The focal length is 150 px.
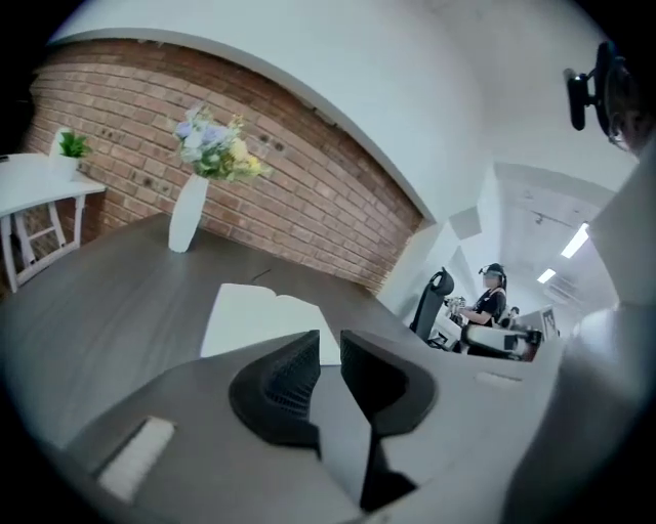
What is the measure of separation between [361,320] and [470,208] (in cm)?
100.3

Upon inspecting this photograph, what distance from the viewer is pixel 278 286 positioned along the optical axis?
49.3 centimetres

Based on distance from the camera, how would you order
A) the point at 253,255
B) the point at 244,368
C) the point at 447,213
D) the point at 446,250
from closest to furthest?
the point at 244,368, the point at 253,255, the point at 447,213, the point at 446,250

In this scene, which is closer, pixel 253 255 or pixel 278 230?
pixel 253 255

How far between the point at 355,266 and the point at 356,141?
70.8 cm

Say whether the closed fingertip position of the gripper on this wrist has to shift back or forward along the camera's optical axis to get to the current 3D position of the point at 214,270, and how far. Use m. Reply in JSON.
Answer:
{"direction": "forward", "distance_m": 0.258}

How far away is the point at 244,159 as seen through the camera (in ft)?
1.129

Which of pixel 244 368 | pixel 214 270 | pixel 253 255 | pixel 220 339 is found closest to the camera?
pixel 244 368

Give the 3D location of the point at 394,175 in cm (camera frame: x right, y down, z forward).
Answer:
(34.0, -45.2, 73.7)

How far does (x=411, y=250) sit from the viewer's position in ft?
3.527

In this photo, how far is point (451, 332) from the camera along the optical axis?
3.703 feet

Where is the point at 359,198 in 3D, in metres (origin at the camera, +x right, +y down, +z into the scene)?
(0.154, -0.331, 0.792)

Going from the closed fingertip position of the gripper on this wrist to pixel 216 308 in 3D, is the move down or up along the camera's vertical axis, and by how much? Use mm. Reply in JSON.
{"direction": "down", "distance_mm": 48}

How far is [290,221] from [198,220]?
39.9cm

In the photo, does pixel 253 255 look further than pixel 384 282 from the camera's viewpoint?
No

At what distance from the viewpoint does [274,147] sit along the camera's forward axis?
53.6cm

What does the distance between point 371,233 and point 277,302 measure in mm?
711

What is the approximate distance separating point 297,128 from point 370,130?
30.8 centimetres

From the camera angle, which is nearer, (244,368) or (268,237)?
(244,368)

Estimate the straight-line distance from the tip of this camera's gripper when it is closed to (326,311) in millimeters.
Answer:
414

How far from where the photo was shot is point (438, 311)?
1068 mm

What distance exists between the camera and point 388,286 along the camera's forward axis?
113.8 cm

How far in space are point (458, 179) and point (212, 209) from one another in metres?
1.527

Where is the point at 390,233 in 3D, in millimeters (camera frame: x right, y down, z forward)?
(398, -171, 992)

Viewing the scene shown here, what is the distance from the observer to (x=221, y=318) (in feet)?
0.842

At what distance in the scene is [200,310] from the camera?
9.40 inches

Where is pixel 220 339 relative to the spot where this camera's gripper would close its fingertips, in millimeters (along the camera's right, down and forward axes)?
(-198, 86, 108)
